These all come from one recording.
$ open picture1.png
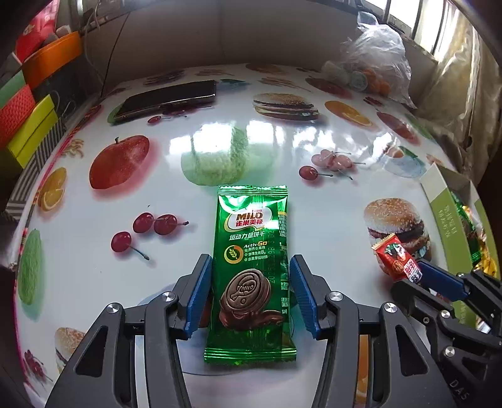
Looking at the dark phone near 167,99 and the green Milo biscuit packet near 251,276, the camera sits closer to the green Milo biscuit packet.
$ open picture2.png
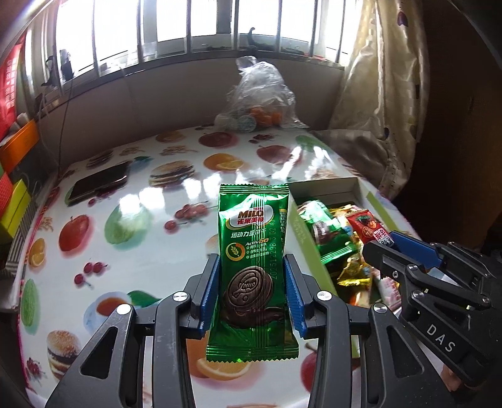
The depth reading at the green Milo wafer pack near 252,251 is 0.119 m.
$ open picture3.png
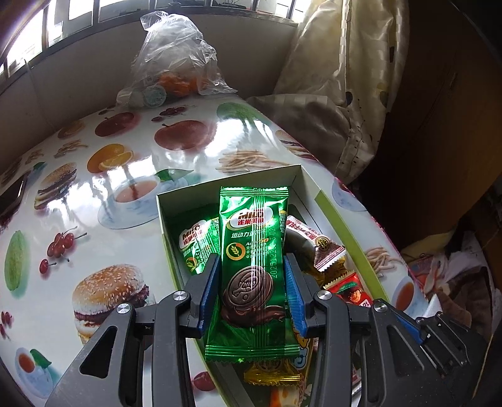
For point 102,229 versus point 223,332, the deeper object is point 102,229.
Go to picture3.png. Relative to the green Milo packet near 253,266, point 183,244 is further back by 0.034 m.
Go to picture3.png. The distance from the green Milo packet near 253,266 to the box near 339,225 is 0.097 m.
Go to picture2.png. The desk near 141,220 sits 0.269 m from the camera.
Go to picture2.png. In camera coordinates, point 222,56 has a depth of 0.429 m.
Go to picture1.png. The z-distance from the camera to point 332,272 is 0.126 m.
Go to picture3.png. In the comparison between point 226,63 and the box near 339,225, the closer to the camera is the box near 339,225.
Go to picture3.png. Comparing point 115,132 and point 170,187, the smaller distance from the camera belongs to point 170,187.
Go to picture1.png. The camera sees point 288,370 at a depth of 0.090 m.
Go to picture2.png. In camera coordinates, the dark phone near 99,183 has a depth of 0.315 m.
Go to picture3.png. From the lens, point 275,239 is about 0.122 m away.
